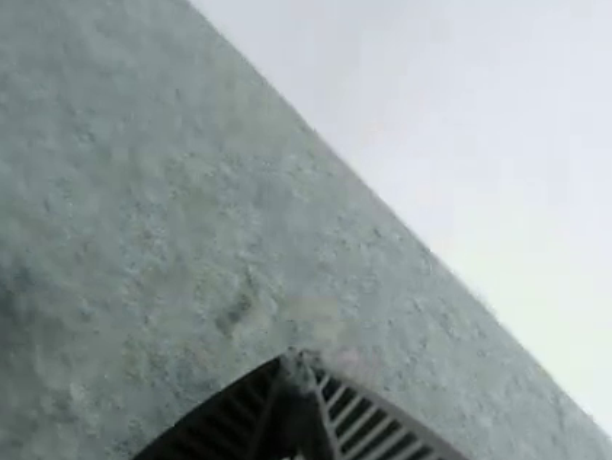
What distance is pixel column 117, row 240 from the camera at? Roughly is fine. Tell me briefly.
28 cm.
When you look at this photo, can you tell me which of the two, pixel column 580, row 291 or pixel column 99, row 32, is positioned farther away from the camera that took it? Tell me briefly.
Farther: pixel column 580, row 291
How far away from the viewer does pixel column 433, row 363 sit? Roughly is fine. Tell me briefly.
Roughly 38 cm.
What is the distance between the camera and pixel column 605, row 152? Roughly is fine. Tell me briefly.
Somewhere near 41 cm.
